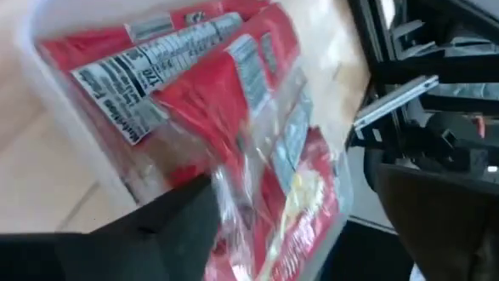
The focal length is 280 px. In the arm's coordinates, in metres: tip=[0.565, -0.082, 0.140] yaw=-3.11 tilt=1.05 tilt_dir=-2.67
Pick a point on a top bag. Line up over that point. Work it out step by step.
Top bag: pixel (212, 85)
Going straight down, the gripper lands at: (180, 169)
Offset right in the picture ≈ 0.002 m
Offset up in the picture ≈ 0.044 m
Picture right, in the arm's axes = (cos(yaw), sin(yaw)) = (cos(-3.11), sin(-3.11)) = (-1.000, -0.032)
Picture up, in the arm's axes = (-sin(yaw), cos(yaw)) = (0.032, -1.000)
Move = offset right · picture right + offset up · picture up = 0.002 · (-1.000, -0.032) + 0.044 · (0.032, -1.000) = (-0.001, -0.044) m
Target = tip + move = (0.565, -0.082) + (-0.001, -0.044) = (0.564, -0.126) m
Length of the move = √((-0.001)² + (-0.044)²) = 0.044 m
Lined up before moving (within 0.02 m)? 0.044 ≥ 0.02, so no
